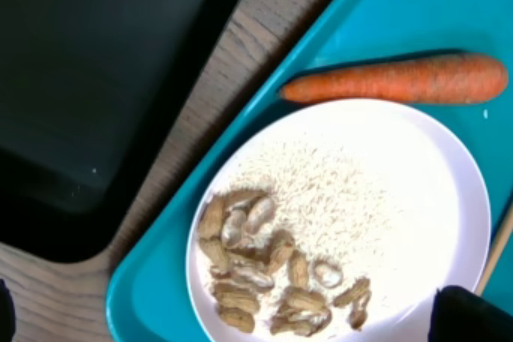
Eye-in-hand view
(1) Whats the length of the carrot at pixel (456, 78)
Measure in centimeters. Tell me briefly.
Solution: The true length of the carrot at pixel (456, 78), not its pixel size, is 12.0 cm.
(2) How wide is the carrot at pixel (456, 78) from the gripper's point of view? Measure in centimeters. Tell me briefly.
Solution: A grasp on the carrot at pixel (456, 78) requires a jaw opening of about 2.1 cm.
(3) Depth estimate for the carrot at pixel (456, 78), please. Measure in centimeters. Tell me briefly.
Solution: The camera is separated from the carrot at pixel (456, 78) by 27.0 cm.
